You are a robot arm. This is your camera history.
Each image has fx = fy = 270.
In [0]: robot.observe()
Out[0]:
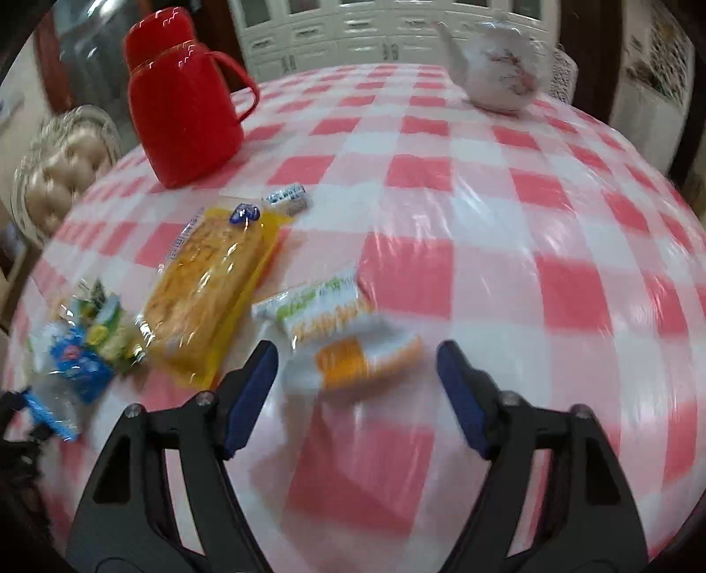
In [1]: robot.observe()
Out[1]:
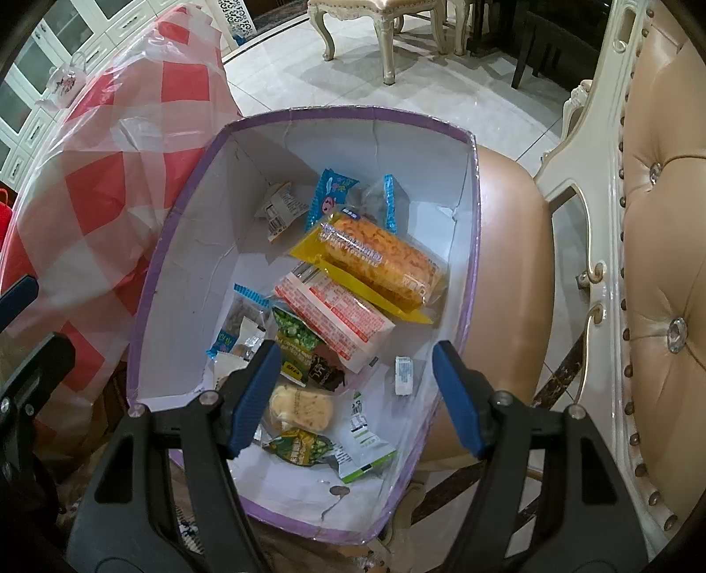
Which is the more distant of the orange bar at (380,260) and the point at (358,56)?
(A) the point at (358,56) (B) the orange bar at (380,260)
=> (A)
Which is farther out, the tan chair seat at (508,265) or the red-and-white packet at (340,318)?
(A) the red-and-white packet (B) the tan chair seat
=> (B)
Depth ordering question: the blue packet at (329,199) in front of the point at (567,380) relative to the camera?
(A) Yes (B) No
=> (A)
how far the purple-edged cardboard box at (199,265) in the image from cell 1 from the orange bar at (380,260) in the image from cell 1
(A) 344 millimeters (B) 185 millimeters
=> (B)
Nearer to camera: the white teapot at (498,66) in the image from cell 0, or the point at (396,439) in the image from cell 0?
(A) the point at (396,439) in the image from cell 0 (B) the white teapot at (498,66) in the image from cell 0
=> (A)
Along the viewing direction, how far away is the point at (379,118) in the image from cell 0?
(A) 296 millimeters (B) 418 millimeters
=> (A)
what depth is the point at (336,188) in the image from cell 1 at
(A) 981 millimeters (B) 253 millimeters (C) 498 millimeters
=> (B)
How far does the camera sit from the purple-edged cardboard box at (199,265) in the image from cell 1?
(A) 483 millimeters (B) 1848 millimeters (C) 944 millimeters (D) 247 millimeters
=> (D)
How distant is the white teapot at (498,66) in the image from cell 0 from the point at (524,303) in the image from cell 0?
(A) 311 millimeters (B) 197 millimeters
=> (A)
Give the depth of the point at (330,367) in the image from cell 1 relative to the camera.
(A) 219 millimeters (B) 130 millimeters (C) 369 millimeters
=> (A)
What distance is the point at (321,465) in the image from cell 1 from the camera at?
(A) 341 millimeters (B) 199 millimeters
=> (B)
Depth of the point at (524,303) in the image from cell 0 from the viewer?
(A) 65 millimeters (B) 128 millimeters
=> (B)
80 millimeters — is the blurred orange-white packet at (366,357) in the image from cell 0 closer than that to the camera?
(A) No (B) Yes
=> (A)
